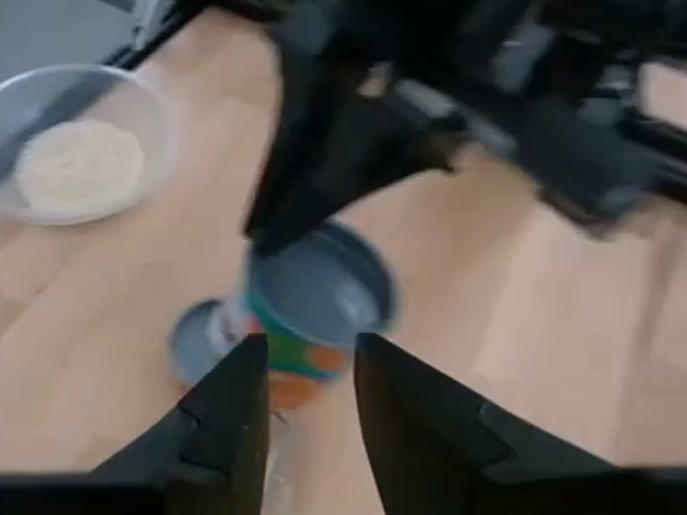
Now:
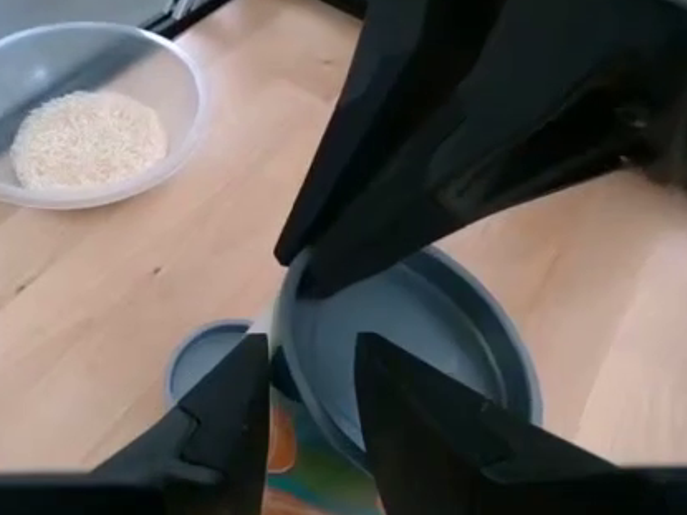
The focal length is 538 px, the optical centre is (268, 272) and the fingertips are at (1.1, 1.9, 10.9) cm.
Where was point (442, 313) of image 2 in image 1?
[353, 266]
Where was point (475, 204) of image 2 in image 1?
[353, 191]
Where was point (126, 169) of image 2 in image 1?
[114, 186]
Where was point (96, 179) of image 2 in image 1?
[91, 196]
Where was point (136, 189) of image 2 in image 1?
[125, 202]
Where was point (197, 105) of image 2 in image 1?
[166, 126]
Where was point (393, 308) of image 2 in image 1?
[321, 270]
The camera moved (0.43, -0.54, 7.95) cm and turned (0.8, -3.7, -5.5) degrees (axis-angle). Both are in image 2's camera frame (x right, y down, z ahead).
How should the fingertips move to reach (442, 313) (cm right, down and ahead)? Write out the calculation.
Same point in image 1: (353, 266)
Lens distortion: small
Corrected for the turn = (353, 266) rotated by (-0.8, 3.7, 5.5) degrees = (389, 283)
Shift in x = 389 − 442 = -53 px
Pixels from centre = 389 − 268 = 121 px
Depth = (focal length × move right − pixels from centre × move ahead) / shift = (538 × 0.43 − 121 × 7.95) / (-53) = (231.34 − 961.95) / (-53) = -730.61 / (-53) = 13.8 cm
Right of the camera = (x − centre x) × depth / focal length = (442 − 268) × 13.8 / 538 = 4.5 cm
Down from the camera = (y − centre y) × depth / focal length = (313 − 272) × 13.8 / 538 = 1.1 cm
Offset = (right, down, depth) − fingertips = (4.5, 1.1, 13.8) − (1.1, 1.9, 10.9) = (3.4, -0.8, 2.9) cm
Between the fingers? no
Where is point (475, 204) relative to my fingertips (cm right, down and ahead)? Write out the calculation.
Same point in image 1: (353, 191)
Lens distortion: small
Corrected for the turn = (353, 191) rotated by (-0.8, 3.7, 5.5) degrees = (396, 208)
Shift in x = 396 − 475 = -79 px
Pixels from centre = 396 − 268 = 128 px
Depth = (focal length × move right − pixels from centre × move ahead) / shift = (538 × 0.43 − 128 × 7.95) / (-79) = (231.34 − 1017.6) / (-79) = -786.26 / (-79) = 10.0 cm
Right of the camera = (x − centre x) × depth / focal length = (475 − 268) × 10.0 / 538 = 3.8 cm
Down from the camera = (y − centre y) × depth / focal length = (204 − 272) × 10.0 / 538 = -1.3 cm
Offset = (right, down, depth) − fingertips = (3.8, -1.3, 10.0) − (1.1, 1.9, 10.9) = (2.7, -3.2, -0.9) cm
Between the fingers? no
